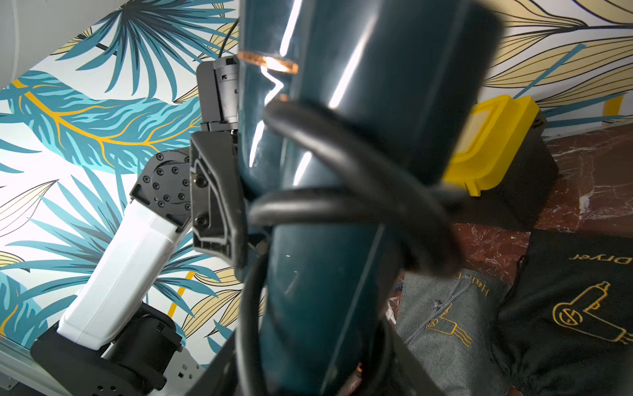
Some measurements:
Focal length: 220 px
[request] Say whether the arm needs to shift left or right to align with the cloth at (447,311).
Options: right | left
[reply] right
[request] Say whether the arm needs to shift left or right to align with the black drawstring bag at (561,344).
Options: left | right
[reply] right
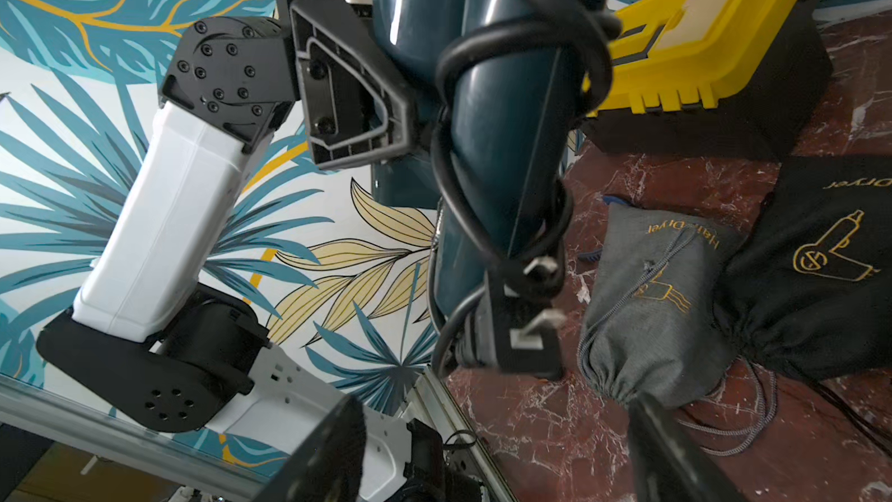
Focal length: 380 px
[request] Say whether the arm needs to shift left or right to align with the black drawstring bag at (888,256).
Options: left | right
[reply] right
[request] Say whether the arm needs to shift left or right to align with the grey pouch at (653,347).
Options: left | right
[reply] right
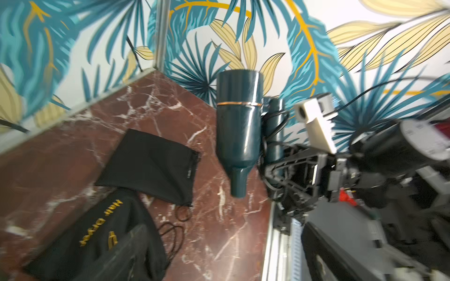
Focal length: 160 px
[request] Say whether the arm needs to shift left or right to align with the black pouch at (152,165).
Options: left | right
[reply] left
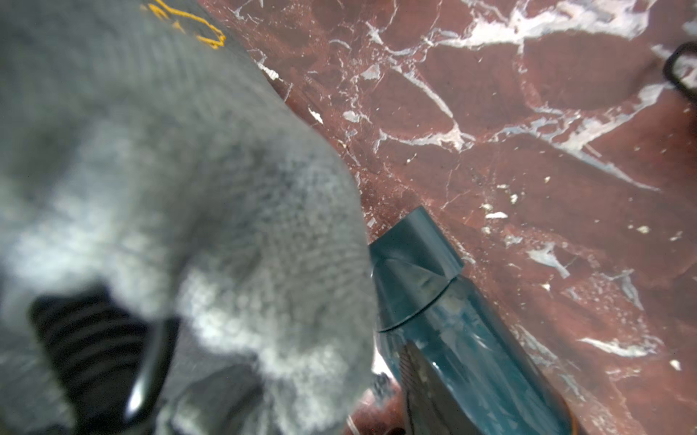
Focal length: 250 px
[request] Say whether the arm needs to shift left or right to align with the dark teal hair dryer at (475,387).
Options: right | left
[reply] right
